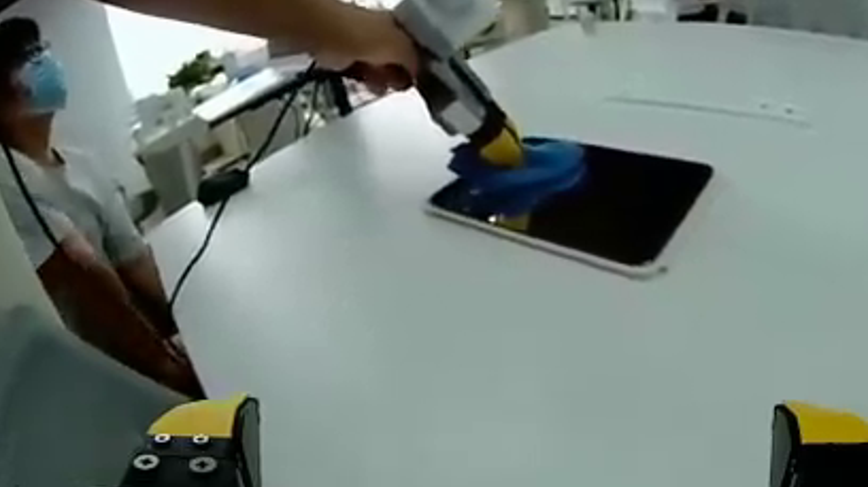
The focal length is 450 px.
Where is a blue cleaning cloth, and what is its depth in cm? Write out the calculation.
Position in the image: (556, 164)
Opposite edges: (466, 183), (582, 171)
Apparent size = sqrt((582 - 466)**2 + (183 - 171)**2) = 117 px
True size ~ 10.6 cm
Depth = focal length * true size / apparent size = 450 * 10.6 / 117 = 40.8 cm
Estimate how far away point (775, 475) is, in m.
0.075
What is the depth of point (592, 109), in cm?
56.7
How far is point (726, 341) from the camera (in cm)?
21.6
